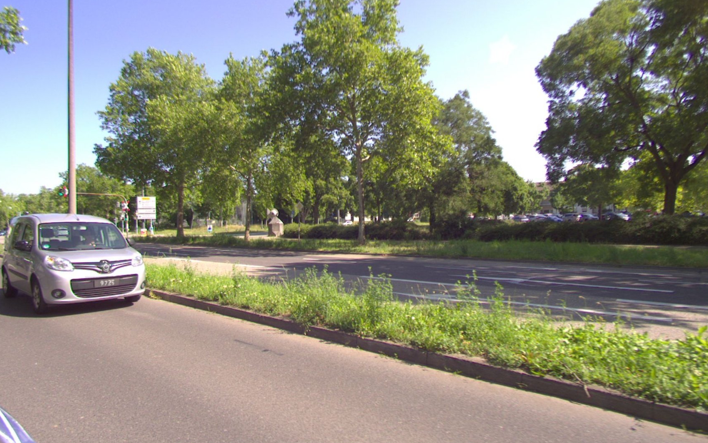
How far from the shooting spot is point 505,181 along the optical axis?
3284cm

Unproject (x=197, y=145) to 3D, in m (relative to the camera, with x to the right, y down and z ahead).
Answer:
(-10.65, -5.07, 27.87)

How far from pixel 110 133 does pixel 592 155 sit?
126 feet

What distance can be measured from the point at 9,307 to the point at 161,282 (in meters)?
2.73

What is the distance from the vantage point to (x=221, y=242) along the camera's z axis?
30372 millimetres

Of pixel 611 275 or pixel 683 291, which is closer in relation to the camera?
pixel 683 291

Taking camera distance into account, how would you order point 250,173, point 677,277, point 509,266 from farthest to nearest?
point 250,173 → point 509,266 → point 677,277

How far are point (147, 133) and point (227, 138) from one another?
11.7m

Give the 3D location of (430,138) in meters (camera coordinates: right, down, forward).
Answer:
(3.94, -4.17, 21.59)

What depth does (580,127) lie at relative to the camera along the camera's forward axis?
22017 mm

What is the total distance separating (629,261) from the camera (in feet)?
47.6

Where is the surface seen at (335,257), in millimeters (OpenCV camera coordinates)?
(-922, 1664, 19642)

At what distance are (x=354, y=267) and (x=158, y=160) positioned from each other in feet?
97.8

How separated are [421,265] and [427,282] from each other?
5.24 metres

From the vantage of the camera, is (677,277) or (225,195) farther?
(225,195)

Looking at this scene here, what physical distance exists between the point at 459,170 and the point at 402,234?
6.25 metres

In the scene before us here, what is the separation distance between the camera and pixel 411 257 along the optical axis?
1915cm

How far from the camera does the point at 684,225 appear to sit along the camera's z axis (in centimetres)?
2112

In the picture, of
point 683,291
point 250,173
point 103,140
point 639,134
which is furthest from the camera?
point 103,140

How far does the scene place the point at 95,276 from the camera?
809 centimetres

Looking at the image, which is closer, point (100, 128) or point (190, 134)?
point (190, 134)

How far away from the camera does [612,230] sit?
2301 centimetres

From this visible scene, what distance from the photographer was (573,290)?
914cm
